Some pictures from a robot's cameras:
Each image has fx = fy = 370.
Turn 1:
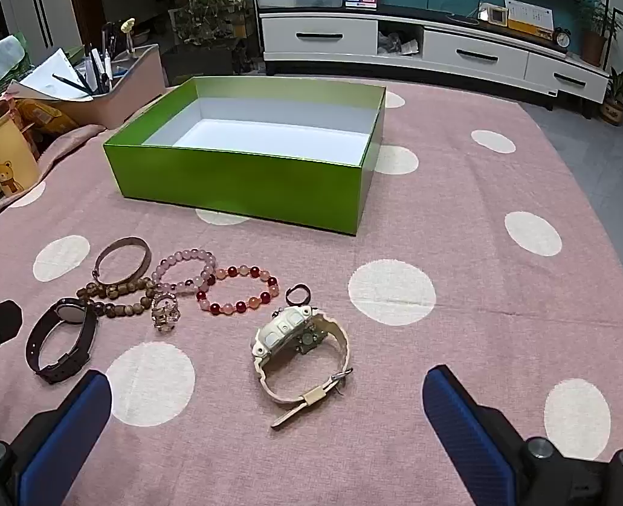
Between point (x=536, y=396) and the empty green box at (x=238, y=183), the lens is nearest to point (x=536, y=396).
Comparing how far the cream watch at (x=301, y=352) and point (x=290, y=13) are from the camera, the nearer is the cream watch at (x=301, y=352).
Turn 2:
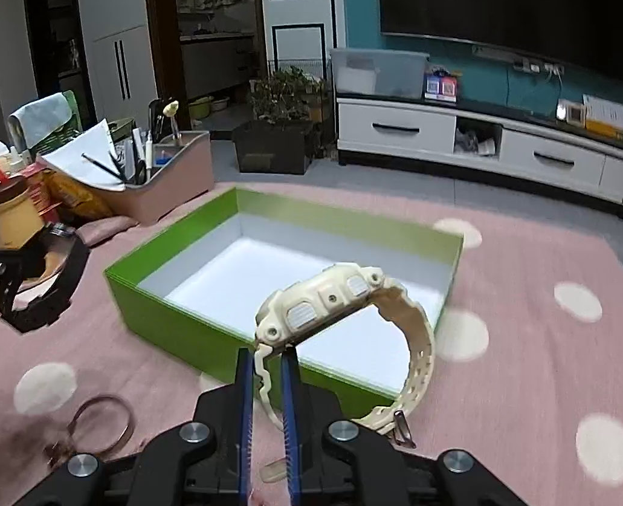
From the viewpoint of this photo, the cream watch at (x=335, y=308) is 11.1 cm away.
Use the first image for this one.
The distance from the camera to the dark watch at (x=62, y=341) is 25.5 cm.
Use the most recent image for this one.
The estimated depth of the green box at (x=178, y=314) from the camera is 25.8 cm.
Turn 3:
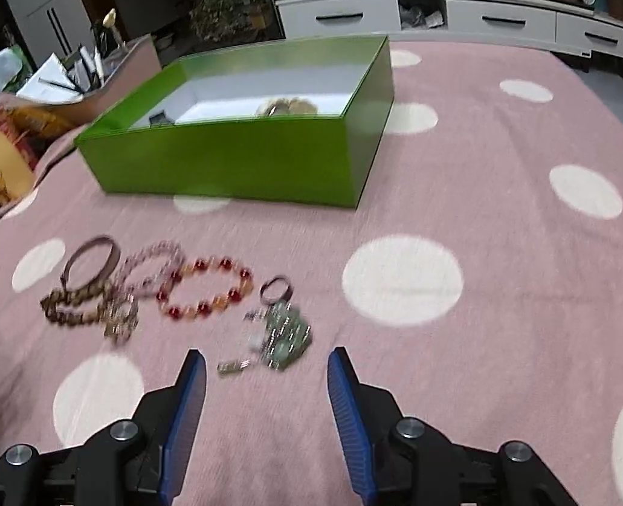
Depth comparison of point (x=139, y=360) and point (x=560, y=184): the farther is point (x=560, y=184).
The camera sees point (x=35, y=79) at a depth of 49.7 cm.
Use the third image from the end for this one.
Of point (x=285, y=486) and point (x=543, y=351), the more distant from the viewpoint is point (x=543, y=351).
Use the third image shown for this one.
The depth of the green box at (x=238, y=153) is 25.7 cm.
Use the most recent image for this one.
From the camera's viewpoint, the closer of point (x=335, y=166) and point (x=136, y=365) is point (x=136, y=365).
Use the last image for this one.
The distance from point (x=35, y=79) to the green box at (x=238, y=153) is 57.3 cm.
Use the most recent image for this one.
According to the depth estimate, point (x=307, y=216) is 26.9 cm from the camera.
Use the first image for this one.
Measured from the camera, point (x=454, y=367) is 24.6 cm away.
